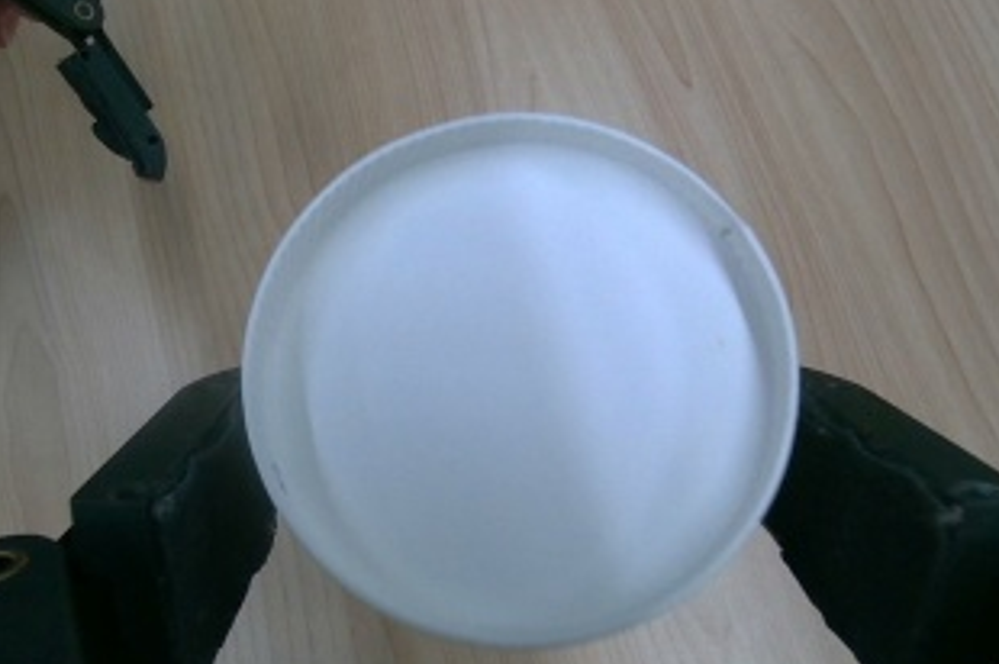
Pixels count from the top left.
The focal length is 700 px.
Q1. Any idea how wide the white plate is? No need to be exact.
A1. around 60 millimeters

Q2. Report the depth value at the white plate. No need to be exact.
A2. around 79 millimeters

